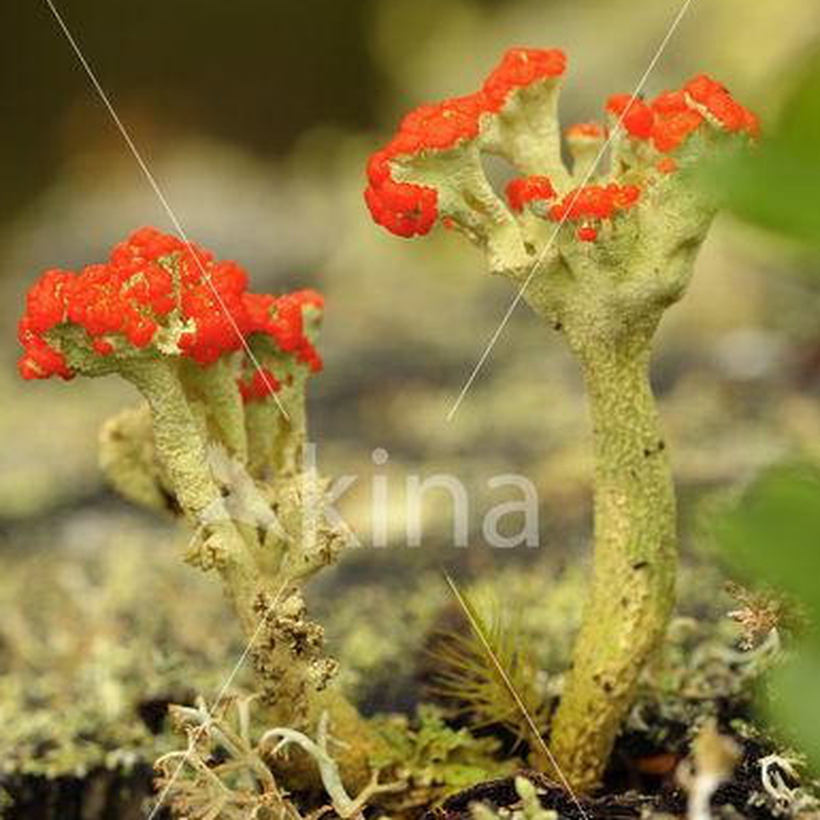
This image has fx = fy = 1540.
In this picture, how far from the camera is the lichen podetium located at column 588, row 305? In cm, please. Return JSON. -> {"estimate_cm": 4.2}
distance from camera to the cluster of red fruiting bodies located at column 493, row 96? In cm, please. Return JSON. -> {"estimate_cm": 4.1}
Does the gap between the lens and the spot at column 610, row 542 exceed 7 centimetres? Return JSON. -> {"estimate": false}
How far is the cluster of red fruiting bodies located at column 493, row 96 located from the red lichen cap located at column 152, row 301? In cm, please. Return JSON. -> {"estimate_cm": 1.1}
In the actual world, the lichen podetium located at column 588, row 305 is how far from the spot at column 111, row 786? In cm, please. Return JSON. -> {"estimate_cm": 2.1}
